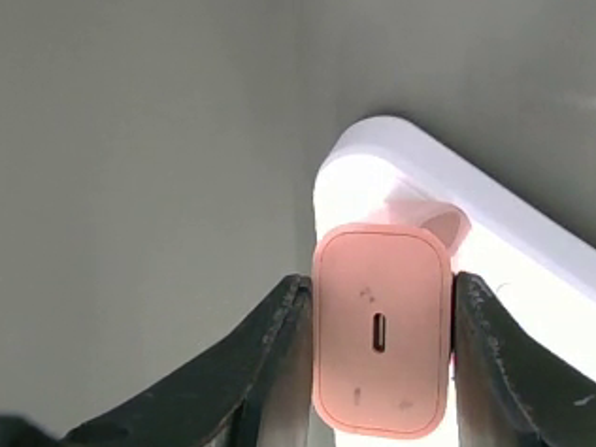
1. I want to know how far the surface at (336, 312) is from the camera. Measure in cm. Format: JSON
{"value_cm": 11.9}
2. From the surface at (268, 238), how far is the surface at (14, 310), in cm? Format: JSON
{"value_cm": 9.2}
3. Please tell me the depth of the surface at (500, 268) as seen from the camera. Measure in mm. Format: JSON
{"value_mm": 183}
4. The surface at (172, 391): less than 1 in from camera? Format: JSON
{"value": false}
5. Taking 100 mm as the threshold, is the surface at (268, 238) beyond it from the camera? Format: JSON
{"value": true}
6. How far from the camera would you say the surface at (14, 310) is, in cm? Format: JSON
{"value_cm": 25.6}
